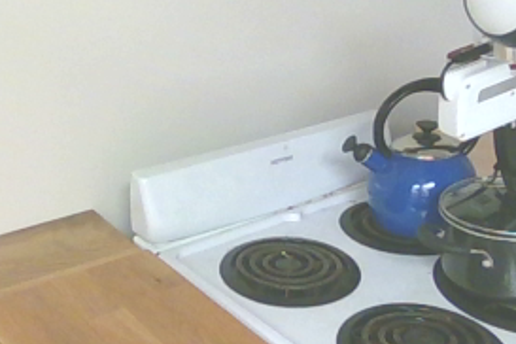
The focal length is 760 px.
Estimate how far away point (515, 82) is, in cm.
83.4
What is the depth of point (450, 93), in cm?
81.9
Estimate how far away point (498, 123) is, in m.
0.84
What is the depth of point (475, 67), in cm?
82.2
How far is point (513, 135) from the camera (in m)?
0.87
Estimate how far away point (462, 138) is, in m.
0.83
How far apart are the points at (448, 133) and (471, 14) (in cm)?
17.0
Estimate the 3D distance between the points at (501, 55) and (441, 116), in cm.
8.7
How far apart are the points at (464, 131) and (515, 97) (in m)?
0.07
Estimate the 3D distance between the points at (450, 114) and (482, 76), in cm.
5.1
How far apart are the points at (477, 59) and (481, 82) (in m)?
0.03
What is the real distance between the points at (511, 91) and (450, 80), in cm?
7.6
